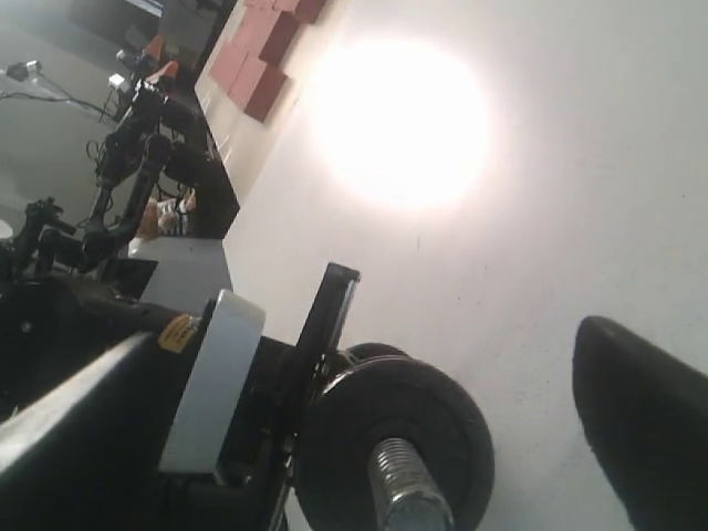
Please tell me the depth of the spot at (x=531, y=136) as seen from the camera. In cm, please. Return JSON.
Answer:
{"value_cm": 45.3}
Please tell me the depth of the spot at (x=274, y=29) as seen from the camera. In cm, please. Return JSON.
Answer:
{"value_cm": 117.4}
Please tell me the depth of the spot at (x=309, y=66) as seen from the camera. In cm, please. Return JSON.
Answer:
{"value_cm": 102.2}
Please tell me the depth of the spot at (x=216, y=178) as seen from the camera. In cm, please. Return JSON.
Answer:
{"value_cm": 126.9}
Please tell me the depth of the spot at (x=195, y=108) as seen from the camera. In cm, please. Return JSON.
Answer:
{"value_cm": 167.6}
